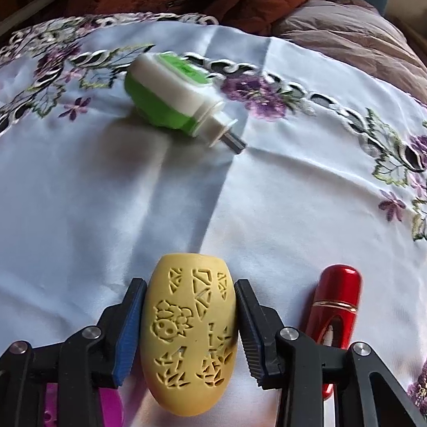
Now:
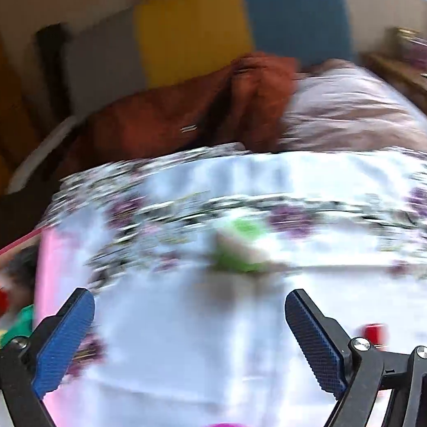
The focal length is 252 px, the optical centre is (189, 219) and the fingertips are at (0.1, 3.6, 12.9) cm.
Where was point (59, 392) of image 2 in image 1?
out of view
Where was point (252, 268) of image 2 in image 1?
[180, 125]
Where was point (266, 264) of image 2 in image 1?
[202, 124]
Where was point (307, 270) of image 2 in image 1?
[264, 157]
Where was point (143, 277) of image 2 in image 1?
[42, 124]
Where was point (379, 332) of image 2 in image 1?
[349, 283]
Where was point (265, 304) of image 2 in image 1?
[184, 182]
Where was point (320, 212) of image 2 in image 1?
[300, 99]
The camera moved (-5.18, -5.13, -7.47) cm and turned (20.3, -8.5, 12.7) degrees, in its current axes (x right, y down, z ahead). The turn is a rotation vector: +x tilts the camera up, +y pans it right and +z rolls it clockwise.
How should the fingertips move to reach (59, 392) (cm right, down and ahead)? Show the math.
Match in image 1: out of view, so can't triangulate
Depth by eye: about 19.1 cm
Right of the camera: about -13.6 cm
Down from the camera: about 18.2 cm
Offset = (right, down, depth) - fingertips = (-13.6, 18.2, 19.1) - (0.1, 3.6, 12.9) = (-13.7, 14.6, 6.2) cm
If I closed now, would that point be between the fingertips? no
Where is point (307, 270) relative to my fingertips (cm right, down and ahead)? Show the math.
Match in image 1: (264, 157)
Lens distortion: too large to triangulate
Depth by eye: about 23.6 cm
Right of the camera: about 12.2 cm
Down from the camera: about 5.2 cm
Offset = (right, down, depth) - fingertips = (12.2, 5.2, 23.6) - (0.1, 3.6, 12.9) = (12.1, 1.6, 10.7) cm
If I closed now, would that point be between the fingertips? no
